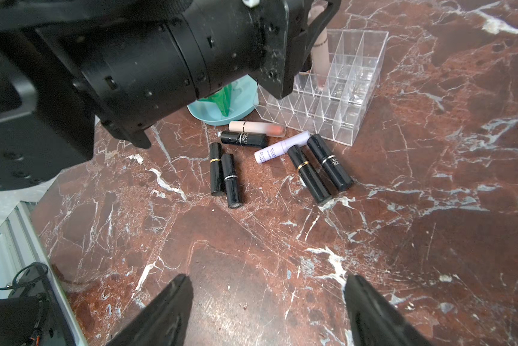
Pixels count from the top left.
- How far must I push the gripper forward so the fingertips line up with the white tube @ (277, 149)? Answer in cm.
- The white tube @ (277, 149): 19.9 cm.
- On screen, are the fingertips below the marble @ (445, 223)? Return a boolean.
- True.
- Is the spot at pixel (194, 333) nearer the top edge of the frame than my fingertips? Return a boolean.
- False.
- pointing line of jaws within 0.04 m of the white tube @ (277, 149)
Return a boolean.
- True
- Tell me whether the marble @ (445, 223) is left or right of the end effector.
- Right!
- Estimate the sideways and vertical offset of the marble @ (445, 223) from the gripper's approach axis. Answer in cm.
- The alignment correction needed for the marble @ (445, 223) in the tool frame is 17.5 cm to the right and 4.8 cm down.
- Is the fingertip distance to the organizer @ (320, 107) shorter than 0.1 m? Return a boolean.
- False
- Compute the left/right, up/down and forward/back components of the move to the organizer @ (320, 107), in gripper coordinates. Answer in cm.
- You'd move 7.3 cm to the right, 3.1 cm up and 22.7 cm forward.
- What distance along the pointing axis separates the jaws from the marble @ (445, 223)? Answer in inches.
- Around 3.7 in to go.
